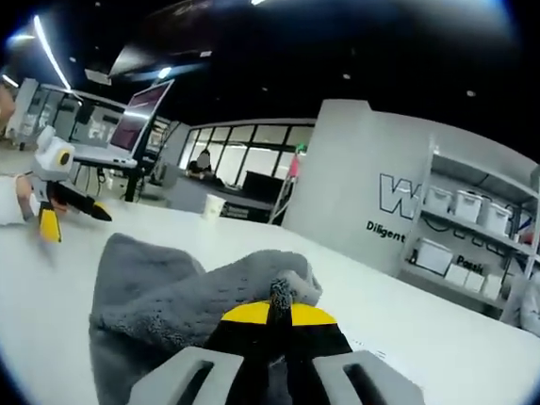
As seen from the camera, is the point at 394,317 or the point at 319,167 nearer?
the point at 394,317

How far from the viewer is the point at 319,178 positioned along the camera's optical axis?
2.710 m

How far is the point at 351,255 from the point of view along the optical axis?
2.356 meters

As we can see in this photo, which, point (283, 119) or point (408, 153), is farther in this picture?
point (283, 119)

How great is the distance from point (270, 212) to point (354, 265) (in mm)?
2355

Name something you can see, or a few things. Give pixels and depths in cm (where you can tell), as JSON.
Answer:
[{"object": "towel", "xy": [159, 297]}, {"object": "raised laptop screen", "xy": [143, 117], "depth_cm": 43.9}]

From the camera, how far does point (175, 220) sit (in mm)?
540

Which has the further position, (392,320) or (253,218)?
(253,218)

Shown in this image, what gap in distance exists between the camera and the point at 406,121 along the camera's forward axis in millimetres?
2099

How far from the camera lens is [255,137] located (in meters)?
4.612

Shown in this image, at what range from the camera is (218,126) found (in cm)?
554.5

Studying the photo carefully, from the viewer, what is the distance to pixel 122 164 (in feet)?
1.308

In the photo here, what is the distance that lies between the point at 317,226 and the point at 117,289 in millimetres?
2629

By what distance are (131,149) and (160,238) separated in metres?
0.255

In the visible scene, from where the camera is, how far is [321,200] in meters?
2.657

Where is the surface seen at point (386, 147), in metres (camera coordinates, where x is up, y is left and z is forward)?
(0.748, -1.538, 2.256)

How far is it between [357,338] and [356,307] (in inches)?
4.69

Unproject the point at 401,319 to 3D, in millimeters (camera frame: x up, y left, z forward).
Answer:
(-250, -286, 306)
